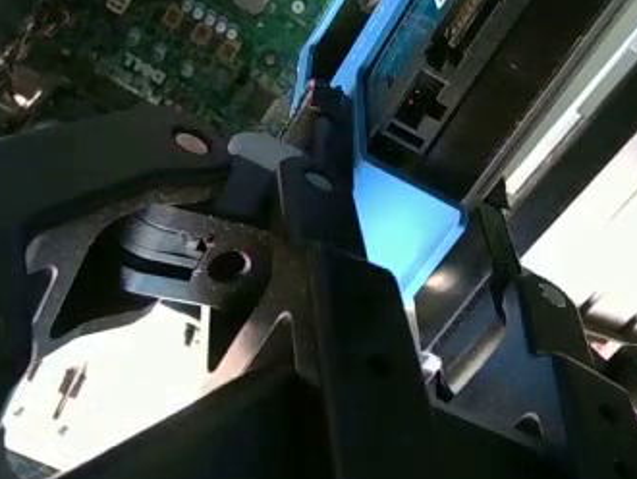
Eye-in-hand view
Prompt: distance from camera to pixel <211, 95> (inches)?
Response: Approx. 18.4in.

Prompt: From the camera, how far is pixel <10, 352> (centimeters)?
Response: Approx. 6.9cm.

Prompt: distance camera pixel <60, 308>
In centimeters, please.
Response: Approx. 10.0cm.

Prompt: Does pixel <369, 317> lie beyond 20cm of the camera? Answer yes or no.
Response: No.

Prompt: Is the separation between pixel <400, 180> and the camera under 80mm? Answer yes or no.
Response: No.

